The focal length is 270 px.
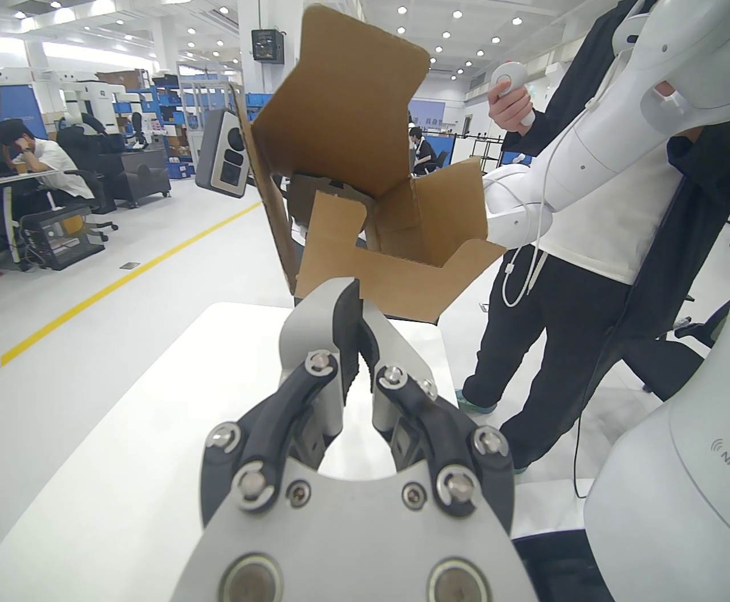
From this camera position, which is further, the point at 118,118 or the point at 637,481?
the point at 118,118

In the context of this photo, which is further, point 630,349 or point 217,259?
point 217,259

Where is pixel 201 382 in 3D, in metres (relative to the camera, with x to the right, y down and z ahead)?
(-0.290, 0.146, 0.502)

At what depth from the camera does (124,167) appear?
3.222 m

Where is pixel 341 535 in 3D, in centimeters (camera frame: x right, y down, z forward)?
(-0.3, 4.5, 5.1)

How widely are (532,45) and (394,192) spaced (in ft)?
26.563

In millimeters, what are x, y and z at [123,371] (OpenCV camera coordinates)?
(-1175, 335, 1319)

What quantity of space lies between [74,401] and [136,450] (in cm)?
124.0

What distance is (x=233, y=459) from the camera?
0.066 meters

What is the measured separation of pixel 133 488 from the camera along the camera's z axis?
1.136ft

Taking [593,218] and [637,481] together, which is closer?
[637,481]

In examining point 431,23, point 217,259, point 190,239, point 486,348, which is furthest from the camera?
point 431,23

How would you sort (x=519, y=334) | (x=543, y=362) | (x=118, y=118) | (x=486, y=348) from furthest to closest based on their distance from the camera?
(x=118, y=118)
(x=486, y=348)
(x=519, y=334)
(x=543, y=362)

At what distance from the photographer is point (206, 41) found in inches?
210.54

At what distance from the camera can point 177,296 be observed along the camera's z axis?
6.237 ft

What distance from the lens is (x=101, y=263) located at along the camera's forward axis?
7.312ft

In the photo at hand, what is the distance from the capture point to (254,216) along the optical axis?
11.396 feet

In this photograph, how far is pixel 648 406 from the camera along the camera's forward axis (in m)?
1.326

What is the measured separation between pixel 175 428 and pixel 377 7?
27.306ft

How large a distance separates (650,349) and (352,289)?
1587 mm

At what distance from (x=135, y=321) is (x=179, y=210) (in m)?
2.562

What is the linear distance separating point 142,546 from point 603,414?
1.806 meters

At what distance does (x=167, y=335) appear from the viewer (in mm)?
1565
